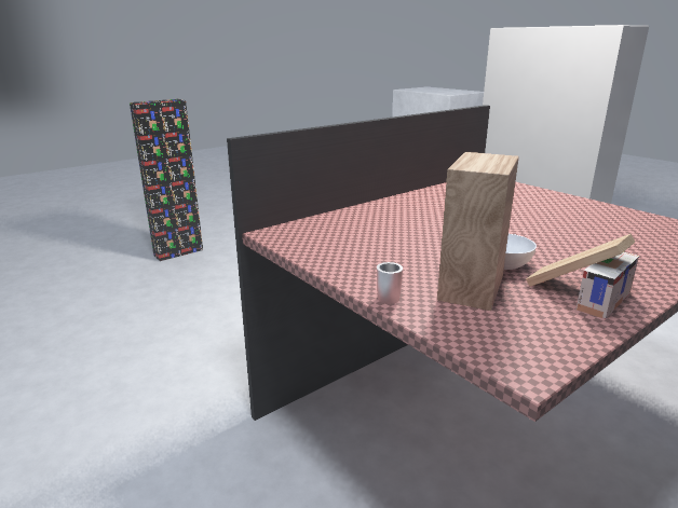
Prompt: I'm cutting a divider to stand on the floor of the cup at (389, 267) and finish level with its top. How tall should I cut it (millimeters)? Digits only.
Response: 62

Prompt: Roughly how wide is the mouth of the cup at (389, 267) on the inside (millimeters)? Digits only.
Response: 39

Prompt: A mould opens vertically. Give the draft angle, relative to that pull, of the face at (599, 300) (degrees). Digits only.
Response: 0

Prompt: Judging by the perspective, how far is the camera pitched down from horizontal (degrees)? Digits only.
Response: 23

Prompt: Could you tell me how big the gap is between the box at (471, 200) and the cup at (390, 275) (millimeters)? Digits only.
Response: 67

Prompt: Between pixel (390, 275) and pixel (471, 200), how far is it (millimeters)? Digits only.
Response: 196

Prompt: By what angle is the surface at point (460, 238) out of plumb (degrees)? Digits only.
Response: 0

